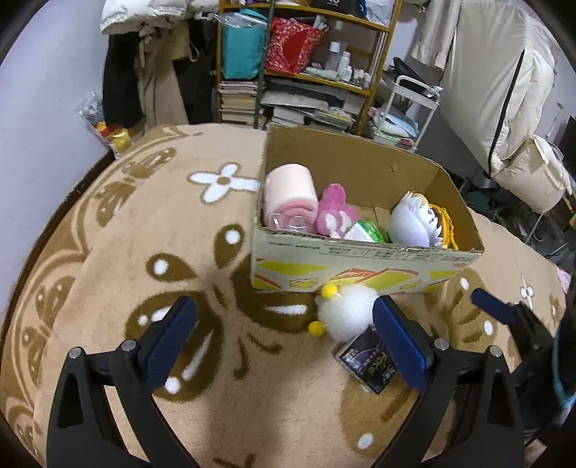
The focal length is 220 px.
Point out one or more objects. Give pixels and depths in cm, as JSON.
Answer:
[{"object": "pink plush", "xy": [334, 210], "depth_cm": 23.5}]

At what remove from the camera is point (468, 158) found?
1061 millimetres

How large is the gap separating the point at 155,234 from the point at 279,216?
6.30 inches

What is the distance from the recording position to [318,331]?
0.194 metres

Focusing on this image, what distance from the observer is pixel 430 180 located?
0.265 metres

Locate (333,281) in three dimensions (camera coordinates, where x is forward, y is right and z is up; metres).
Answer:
(0.207, 0.047, -0.044)

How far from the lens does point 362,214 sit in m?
0.313

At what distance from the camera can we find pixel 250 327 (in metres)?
0.209

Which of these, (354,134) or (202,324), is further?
(354,134)

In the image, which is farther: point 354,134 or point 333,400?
point 354,134

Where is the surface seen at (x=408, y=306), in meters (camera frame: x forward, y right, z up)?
(0.244, 0.158, -0.091)

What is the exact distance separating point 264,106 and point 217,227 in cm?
87.9

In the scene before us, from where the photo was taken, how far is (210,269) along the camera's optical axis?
232 millimetres

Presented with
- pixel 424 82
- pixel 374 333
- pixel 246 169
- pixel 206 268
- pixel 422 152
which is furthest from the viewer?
pixel 422 152

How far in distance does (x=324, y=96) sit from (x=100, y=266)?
3.424ft

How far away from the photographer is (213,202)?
285 mm

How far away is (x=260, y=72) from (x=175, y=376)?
959mm

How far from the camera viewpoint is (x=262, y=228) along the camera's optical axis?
14.0 cm
